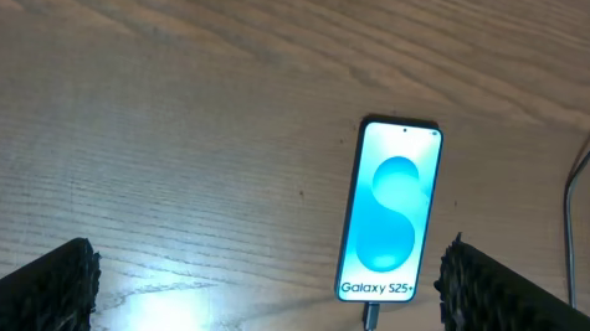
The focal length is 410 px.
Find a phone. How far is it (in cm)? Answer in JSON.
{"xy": [398, 153], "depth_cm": 33.6}
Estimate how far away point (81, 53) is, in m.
0.279
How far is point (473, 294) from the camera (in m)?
0.080
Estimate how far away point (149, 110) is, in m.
0.294
